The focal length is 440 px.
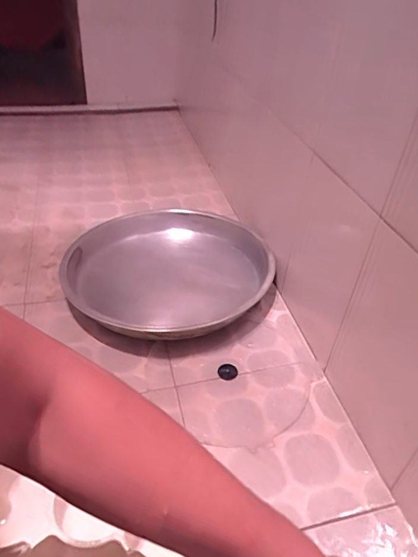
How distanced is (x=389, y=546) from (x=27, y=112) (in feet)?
4.851

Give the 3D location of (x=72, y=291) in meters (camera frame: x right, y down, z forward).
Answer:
(-0.246, 0.023, 0.787)

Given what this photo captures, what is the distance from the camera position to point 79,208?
110.6 cm

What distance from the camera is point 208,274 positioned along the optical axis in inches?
36.01

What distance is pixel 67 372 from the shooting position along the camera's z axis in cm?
28.9

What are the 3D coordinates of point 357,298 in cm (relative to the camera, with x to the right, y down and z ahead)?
(24.9, 3.4, 73.3)

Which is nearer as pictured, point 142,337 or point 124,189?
point 142,337

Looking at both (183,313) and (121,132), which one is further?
(121,132)

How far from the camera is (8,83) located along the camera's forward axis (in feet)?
4.725

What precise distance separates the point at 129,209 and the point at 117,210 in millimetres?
30

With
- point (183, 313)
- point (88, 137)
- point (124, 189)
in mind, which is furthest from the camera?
point (88, 137)

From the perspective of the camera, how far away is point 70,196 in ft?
3.785

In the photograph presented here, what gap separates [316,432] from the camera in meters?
0.639

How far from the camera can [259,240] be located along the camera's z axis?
91.9cm

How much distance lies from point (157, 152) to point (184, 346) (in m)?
0.814

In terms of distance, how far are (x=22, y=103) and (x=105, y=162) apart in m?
0.425

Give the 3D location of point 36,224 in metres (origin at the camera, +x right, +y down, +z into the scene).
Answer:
(-0.403, -0.127, 1.018)

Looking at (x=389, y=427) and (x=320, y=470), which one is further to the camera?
(x=389, y=427)

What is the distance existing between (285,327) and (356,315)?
12.7 cm

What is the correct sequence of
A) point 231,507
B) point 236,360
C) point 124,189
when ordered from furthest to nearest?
point 124,189 → point 236,360 → point 231,507

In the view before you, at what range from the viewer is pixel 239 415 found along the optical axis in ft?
2.126

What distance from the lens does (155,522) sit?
0.939 feet

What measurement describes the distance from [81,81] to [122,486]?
1665 mm
